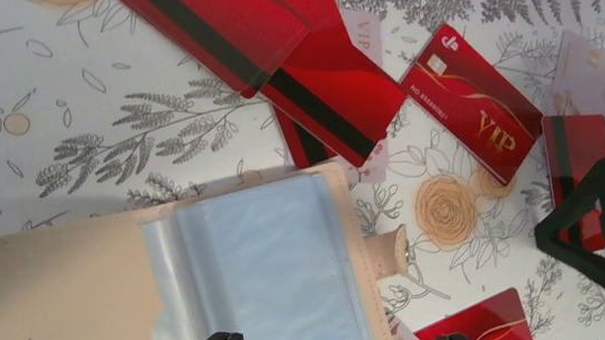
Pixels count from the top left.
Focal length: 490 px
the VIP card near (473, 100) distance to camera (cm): 28
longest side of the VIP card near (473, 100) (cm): 9
